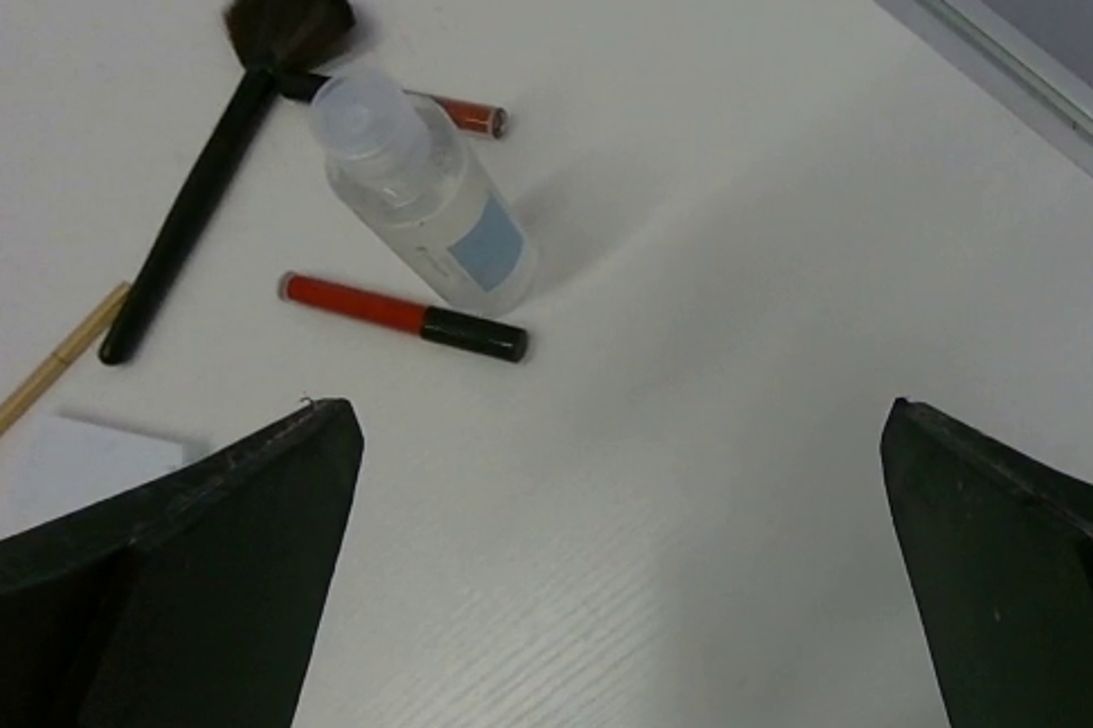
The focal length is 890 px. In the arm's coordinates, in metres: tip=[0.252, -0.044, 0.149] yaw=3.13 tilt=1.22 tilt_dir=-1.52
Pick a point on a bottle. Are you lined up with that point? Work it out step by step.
Bottle: pixel (405, 167)
Going straight down, the gripper lands at: (705, 523)
Gap right in the picture ≈ -0.069 m
Gap up in the picture ≈ 0.086 m
Picture right, in the arm's axes = (cos(yaw), sin(yaw)) = (cos(3.13), sin(3.13)) = (-1.000, 0.012)
Picture up, in the arm's axes = (-sin(yaw), cos(yaw)) = (-0.012, -1.000)
Move = gap right × picture right + gap up × picture up = -0.069 × (-1.000, 0.012) + 0.086 × (-0.012, -1.000) = (0.068, -0.087) m
Goal = tip + move = (0.252, -0.044) + (0.068, -0.087) = (0.320, -0.131) m
Length of the move = √(0.068² + (-0.087)²) = 0.110 m
Lined up (within 0.02 m)? 0.110 ≥ 0.02, so no
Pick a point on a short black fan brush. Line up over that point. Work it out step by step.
Short black fan brush: pixel (286, 25)
Going straight down, the gripper lands at: (705, 523)
Gap right in the picture ≈ -0.179 m
Gap up in the picture ≈ 0.219 m
Picture right, in the arm's axes = (cos(yaw), sin(yaw)) = (cos(3.13), sin(3.13)) = (-1.000, 0.012)
Picture up, in the arm's axes = (-sin(yaw), cos(yaw)) = (-0.012, -1.000)
Move = gap right × picture right + gap up × picture up = -0.179 × (-1.000, 0.012) + 0.219 × (-0.012, -1.000) = (0.176, -0.221) m
Goal = tip + move = (0.252, -0.044) + (0.176, -0.221) = (0.428, -0.265) m
Length of the move = √(0.176² + (-0.221)²) = 0.283 m
Lined up to begin with (within 0.02 m)? 0.283 ≥ 0.02, so no
